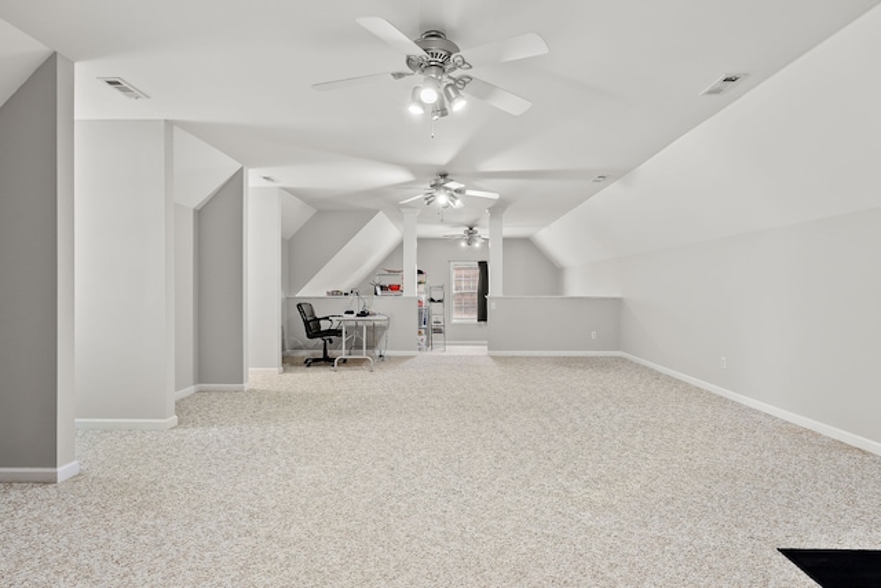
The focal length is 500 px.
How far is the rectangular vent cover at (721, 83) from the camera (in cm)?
343.4
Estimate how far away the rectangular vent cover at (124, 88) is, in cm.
351.2
